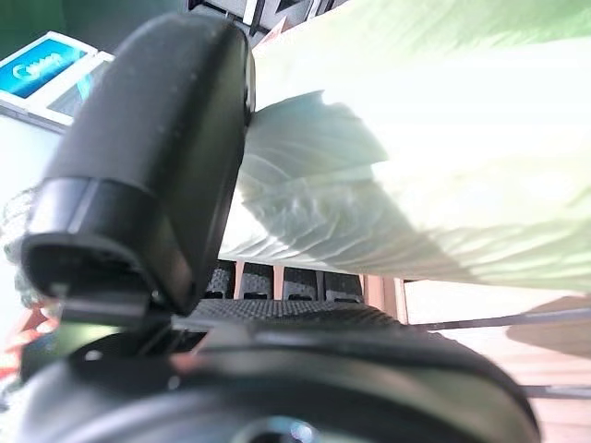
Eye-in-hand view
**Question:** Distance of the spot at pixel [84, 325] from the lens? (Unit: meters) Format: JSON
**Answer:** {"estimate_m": 0.049}

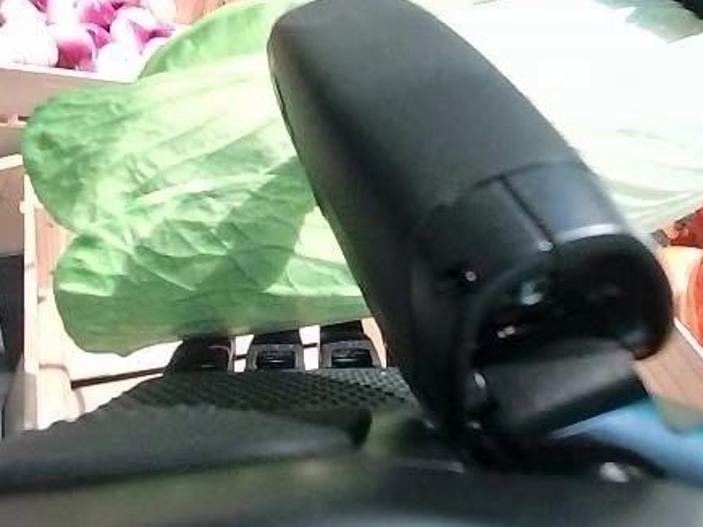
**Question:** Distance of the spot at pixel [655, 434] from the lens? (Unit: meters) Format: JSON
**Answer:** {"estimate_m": 0.055}

